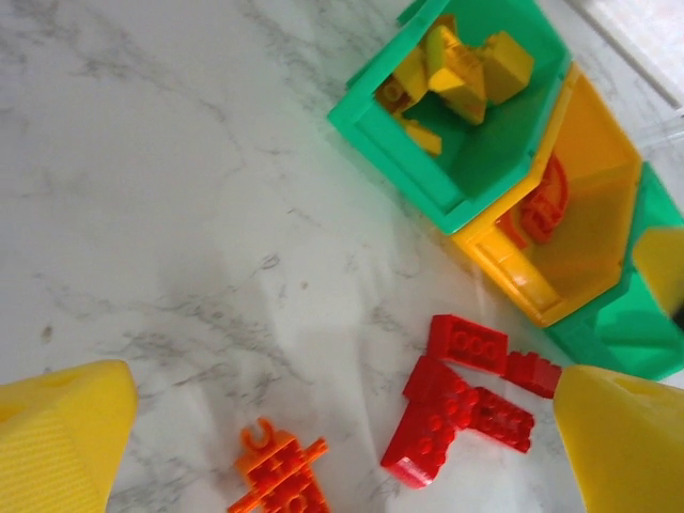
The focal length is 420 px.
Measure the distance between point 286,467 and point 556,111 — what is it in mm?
297

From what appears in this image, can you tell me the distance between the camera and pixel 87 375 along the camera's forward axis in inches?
3.27

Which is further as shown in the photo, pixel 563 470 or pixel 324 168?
pixel 563 470

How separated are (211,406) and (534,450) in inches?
11.15

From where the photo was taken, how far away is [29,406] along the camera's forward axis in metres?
0.071

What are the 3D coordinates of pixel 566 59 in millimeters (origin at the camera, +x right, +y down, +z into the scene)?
(178, -154, 326)

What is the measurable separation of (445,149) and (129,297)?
26.1cm

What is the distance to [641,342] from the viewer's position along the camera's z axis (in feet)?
1.262

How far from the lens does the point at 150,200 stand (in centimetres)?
22.3

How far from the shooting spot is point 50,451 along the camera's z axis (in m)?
0.070

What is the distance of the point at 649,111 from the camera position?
595 mm

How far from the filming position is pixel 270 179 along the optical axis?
0.263m

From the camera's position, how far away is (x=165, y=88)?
237 millimetres

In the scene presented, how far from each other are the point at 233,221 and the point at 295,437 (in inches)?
4.94

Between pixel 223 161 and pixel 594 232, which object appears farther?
pixel 594 232

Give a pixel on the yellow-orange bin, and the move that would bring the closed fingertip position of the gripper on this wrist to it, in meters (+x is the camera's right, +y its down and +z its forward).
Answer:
(599, 214), offset (0.224, -0.065, 0.265)

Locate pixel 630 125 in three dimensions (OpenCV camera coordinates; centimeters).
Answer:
(38.8, -17.3, 55.5)

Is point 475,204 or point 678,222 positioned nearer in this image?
point 475,204
